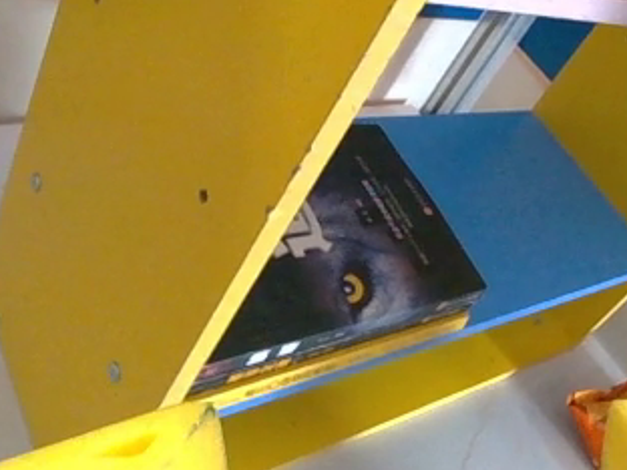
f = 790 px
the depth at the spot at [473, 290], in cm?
Looks like 49.2 cm.
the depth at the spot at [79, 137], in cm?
Looks like 41.3 cm.
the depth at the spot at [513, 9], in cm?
Looks like 25.7 cm.
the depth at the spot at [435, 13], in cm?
Looks like 85.9 cm.
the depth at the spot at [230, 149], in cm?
Looks like 30.7 cm.
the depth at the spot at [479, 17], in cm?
Looks like 90.7 cm.
